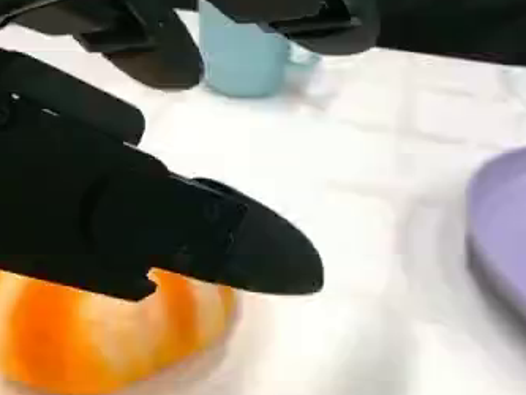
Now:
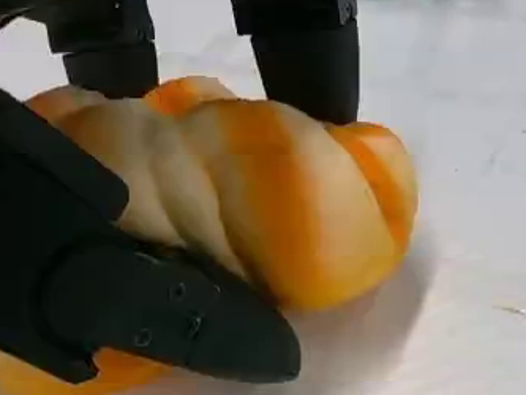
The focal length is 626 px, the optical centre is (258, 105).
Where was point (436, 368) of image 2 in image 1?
[265, 322]
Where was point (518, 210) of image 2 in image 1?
[314, 246]
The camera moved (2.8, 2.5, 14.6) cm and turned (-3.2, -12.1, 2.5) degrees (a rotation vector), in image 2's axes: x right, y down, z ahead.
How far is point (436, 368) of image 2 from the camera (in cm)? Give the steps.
Same point in image 1: (265, 322)
Lens distortion: small
Without the rotation = (265, 322) rotated by (3.2, 12.1, -2.5) degrees = (407, 285)
Parallax in y = 285 − 368 = -83 px
Pixels from centre = 285 − 105 = 180 px
Depth = (focal length × move down − pixels from centre × move ahead) ÷ parallax = (626 × 2.5 − 180 × 14.6) ÷ (-83) = (1565 − 2628) ÷ (-83) = -1063 ÷ (-83) = 12.8 cm
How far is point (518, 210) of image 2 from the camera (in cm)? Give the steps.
Same point in image 1: (314, 246)
Lens distortion: small
Without the rotation = (314, 246) rotated by (3.2, 12.1, -2.5) degrees = (456, 209)
Parallax in x = 456 − 518 = -62 px
Pixels from centre = 456 − 258 = 198 px
Depth = (focal length × move right − pixels from centre × move ahead) ÷ parallax = (626 × 2.8 − 198 × 14.6) ÷ (-62) = (1752.8 − 2890.8) ÷ (-62) = -1138 ÷ (-62) = 18.4 cm
